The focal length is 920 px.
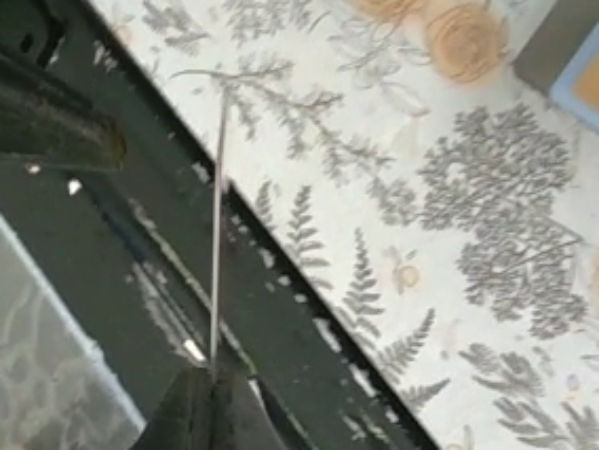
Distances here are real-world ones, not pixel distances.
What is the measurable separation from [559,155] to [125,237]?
0.21 meters

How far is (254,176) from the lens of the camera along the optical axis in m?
0.39

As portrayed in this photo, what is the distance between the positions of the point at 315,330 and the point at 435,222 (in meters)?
0.07

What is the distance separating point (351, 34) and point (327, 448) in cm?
17.5

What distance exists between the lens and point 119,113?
42.8 centimetres

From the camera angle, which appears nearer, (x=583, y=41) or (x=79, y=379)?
(x=583, y=41)

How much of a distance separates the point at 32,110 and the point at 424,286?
0.782 ft

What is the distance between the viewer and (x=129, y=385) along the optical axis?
1.480ft

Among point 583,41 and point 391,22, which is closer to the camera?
point 583,41

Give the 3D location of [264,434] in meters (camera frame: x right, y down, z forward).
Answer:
(-0.004, 0.025, 0.106)

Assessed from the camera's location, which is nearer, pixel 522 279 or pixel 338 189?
pixel 522 279

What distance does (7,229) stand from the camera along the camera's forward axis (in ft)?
1.59

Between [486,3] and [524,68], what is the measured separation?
39 mm

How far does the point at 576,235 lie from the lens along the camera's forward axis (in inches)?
12.75

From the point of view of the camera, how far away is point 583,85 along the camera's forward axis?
285mm

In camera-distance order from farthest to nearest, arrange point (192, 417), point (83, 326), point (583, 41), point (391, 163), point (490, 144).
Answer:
point (83, 326)
point (391, 163)
point (490, 144)
point (583, 41)
point (192, 417)

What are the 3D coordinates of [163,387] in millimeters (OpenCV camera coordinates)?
(-67, 79, 438)

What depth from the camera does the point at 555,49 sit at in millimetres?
288

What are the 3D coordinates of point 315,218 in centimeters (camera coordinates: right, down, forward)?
(0.5, -0.2, 38.0)

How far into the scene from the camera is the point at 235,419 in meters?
0.11

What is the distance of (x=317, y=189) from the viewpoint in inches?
14.86

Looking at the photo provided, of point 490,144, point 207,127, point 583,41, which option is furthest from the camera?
point 207,127

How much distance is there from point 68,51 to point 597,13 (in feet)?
0.84
